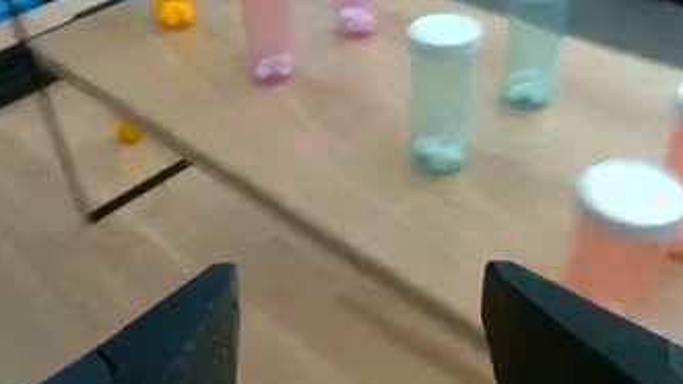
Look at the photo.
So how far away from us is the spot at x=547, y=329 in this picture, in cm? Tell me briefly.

The range from the camera to the spot at x=547, y=329 is 8.5 cm.

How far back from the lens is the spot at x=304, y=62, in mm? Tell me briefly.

From the lens, the spot at x=304, y=62 is about 363 mm away.

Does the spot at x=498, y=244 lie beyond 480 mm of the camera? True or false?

False.

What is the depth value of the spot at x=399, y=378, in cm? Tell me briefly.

From the viewpoint of this photo, the spot at x=399, y=378 is 38.3 cm away.

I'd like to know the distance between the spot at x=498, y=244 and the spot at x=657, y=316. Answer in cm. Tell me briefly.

A string stretched from the spot at x=498, y=244 to the spot at x=657, y=316 would measure 5.7 cm.

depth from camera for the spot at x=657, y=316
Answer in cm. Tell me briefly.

In camera coordinates, the spot at x=657, y=316 has a depth of 22.3 cm.

